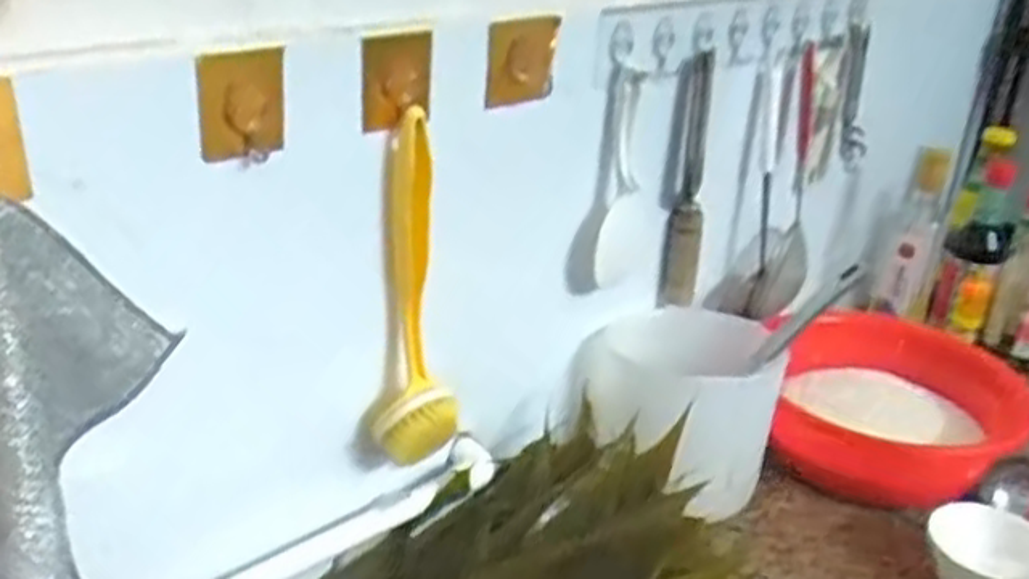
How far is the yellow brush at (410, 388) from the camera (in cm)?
71.1
